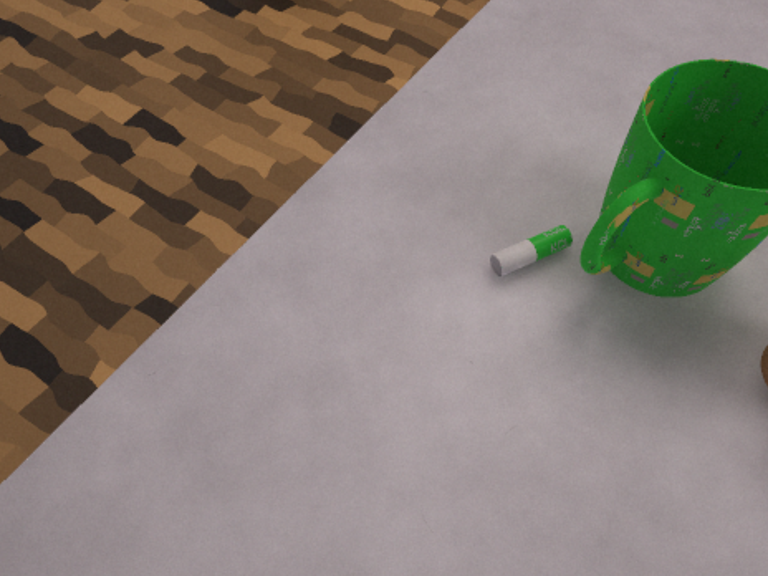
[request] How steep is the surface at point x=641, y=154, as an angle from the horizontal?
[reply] approximately 90°
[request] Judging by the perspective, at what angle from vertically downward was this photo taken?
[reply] approximately 33°
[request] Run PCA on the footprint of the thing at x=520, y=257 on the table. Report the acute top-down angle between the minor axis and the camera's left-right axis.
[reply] approximately 69°
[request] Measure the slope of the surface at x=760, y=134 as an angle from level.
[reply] approximately 89°
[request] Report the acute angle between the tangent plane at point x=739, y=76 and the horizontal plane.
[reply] approximately 90°
